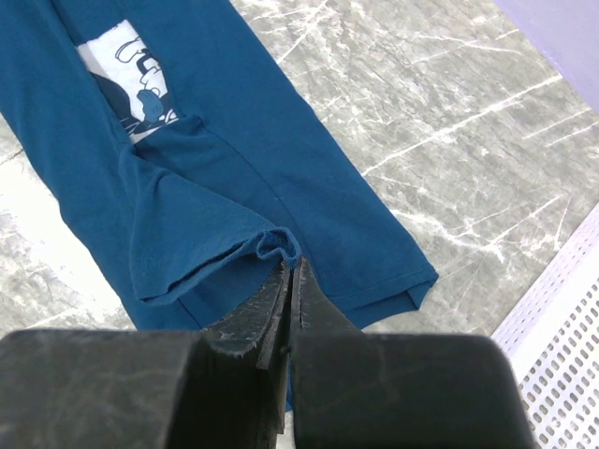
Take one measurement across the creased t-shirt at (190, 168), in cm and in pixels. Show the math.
Real span ≈ 22.5 cm
Edges: (88, 248), (294, 89)
Apparent span = √((294 - 88)² + (248 - 89)²) = 260 px
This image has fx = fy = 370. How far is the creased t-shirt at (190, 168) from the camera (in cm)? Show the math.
Depth = focal length · real span / apparent span = 370 · 22.5 / 260 = 32.0 cm
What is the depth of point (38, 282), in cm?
29.7
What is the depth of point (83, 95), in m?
0.32
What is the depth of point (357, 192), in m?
0.33
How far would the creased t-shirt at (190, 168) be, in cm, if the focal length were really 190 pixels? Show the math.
Depth = focal length · real span / apparent span = 190 · 22.5 / 260 = 16.4 cm
